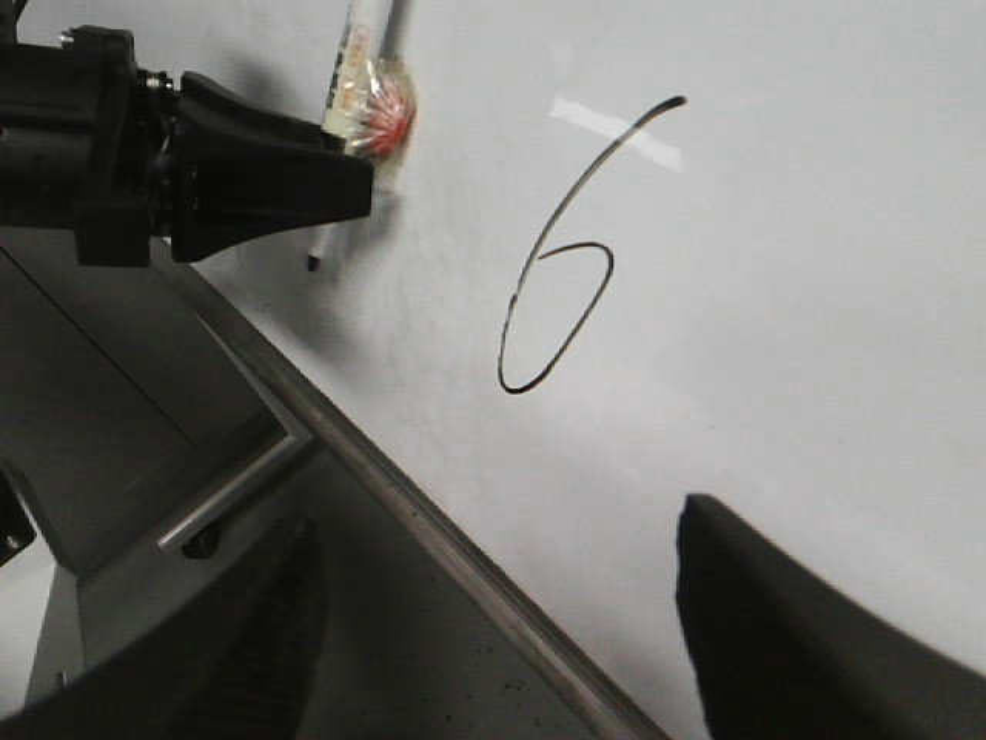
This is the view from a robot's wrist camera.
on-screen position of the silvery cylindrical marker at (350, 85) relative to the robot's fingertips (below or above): above
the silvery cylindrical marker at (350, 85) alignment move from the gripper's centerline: 2.2 inches left, 2.6 inches up
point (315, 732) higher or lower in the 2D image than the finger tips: lower
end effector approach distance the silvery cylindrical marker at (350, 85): 8.5 inches
